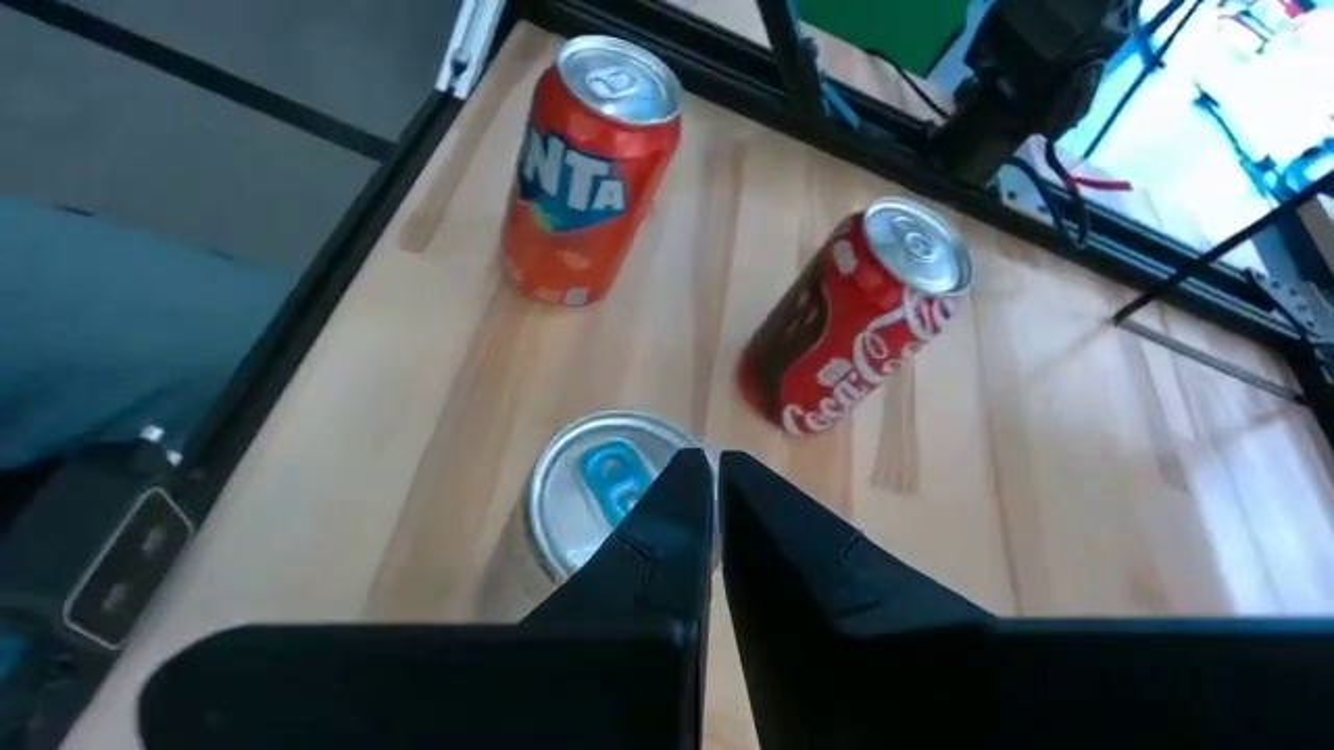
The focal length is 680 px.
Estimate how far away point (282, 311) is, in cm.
30.2
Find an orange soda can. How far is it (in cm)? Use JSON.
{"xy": [586, 167], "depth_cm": 27.8}
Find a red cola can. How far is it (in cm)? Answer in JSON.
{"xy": [866, 313], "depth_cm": 28.5}
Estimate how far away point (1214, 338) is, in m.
0.585
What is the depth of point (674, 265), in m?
0.406
